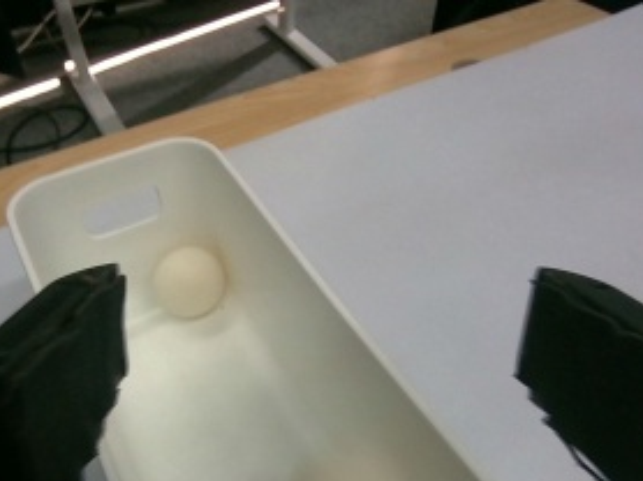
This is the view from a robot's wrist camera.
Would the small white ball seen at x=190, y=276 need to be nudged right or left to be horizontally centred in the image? Right.
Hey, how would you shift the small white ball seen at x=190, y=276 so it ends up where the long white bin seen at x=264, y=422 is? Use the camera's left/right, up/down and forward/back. 4.1cm right; 7.4cm down; 1.9cm back.
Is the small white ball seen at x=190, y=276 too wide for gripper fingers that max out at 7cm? Nope.
